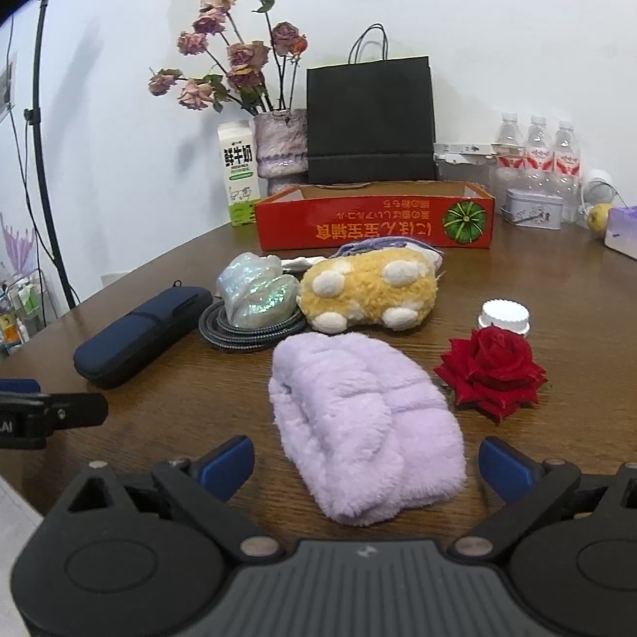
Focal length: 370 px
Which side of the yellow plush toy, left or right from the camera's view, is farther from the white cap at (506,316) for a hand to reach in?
left

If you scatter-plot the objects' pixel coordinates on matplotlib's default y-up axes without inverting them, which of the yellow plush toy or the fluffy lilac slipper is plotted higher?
the fluffy lilac slipper

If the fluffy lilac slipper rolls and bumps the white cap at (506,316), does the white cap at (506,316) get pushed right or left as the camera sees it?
right

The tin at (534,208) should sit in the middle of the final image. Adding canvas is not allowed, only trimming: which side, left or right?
left

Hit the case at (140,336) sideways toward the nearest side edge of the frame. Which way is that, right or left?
left

